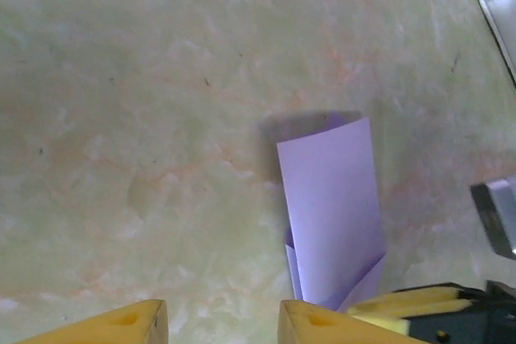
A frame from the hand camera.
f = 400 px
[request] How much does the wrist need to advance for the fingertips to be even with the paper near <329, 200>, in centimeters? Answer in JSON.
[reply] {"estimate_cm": 14.0}
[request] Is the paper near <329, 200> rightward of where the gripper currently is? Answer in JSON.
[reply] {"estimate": true}
